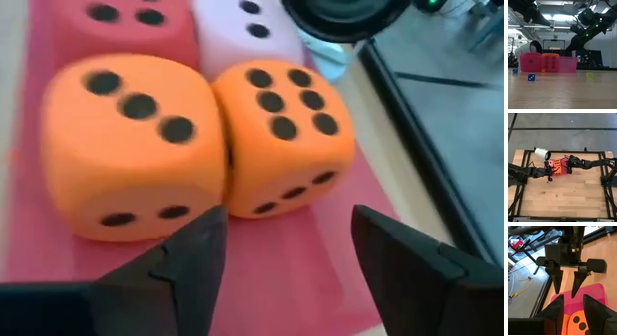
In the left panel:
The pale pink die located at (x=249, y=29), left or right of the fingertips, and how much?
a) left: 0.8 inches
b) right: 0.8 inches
a) left: 0.8 inches
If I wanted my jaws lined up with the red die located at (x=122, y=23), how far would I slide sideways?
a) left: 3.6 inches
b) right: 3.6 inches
a) left: 3.6 inches
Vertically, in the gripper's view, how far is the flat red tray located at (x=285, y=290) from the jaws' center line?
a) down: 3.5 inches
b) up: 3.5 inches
a) down: 3.5 inches
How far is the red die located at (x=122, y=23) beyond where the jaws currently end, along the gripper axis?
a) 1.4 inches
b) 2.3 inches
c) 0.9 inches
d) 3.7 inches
d) 3.7 inches
